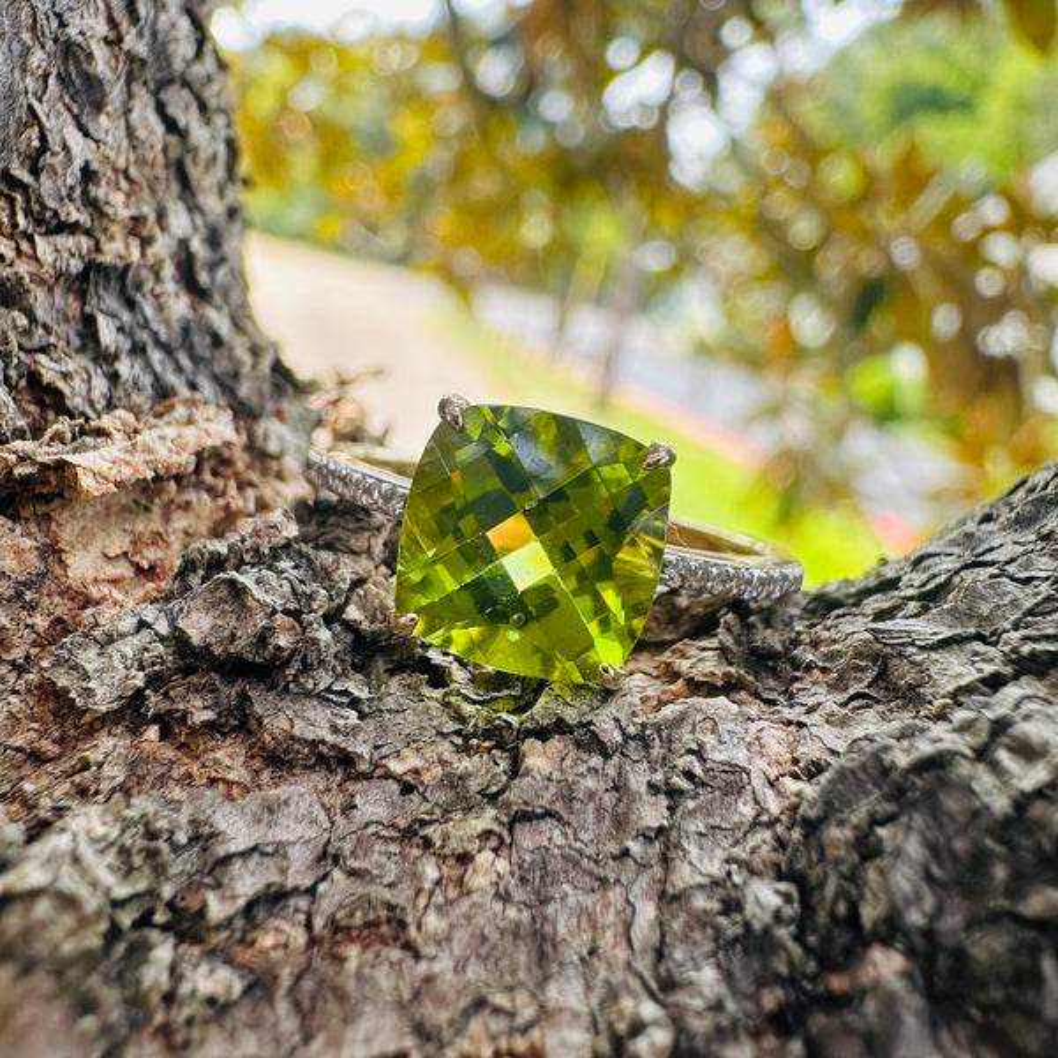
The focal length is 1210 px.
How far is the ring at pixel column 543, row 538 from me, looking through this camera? 4.7 centimeters
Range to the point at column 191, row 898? 3.6 centimeters
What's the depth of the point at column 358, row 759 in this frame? 4.1 centimeters
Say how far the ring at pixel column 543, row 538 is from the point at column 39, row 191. 2.3 centimeters
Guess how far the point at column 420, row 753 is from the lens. 4.1 centimeters
